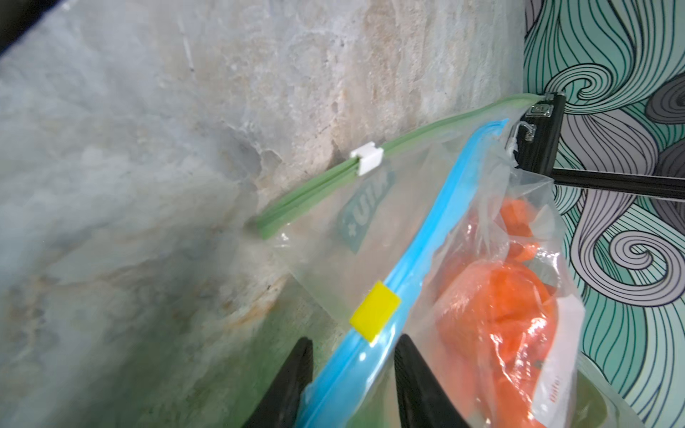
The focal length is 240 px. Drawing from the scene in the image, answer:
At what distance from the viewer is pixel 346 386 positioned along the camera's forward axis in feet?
0.219

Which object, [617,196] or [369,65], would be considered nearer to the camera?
[369,65]

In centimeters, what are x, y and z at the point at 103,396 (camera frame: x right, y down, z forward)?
(-8.1, 5.7, 7.9)

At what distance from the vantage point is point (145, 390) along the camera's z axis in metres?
0.088

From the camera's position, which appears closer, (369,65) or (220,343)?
(220,343)

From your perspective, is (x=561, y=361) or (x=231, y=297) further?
(x=561, y=361)

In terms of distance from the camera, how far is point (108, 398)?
8.0 cm

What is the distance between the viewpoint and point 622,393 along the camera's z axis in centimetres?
46.6

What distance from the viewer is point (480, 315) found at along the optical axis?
152 mm

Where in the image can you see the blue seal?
[418, 251]

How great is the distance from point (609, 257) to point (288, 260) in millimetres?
785

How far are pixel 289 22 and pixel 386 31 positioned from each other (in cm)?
6.9

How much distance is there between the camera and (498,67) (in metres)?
0.317

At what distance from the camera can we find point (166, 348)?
0.090 meters

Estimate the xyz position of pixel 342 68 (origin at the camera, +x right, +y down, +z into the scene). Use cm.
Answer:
(-0.4, -6.9, 12.3)

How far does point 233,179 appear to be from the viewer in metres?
0.095

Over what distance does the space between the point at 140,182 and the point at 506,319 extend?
0.190 metres
